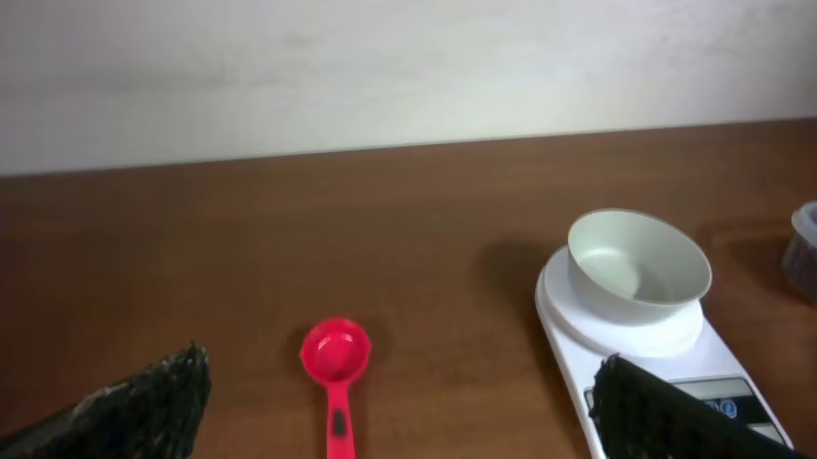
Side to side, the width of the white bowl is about 12.1 cm.
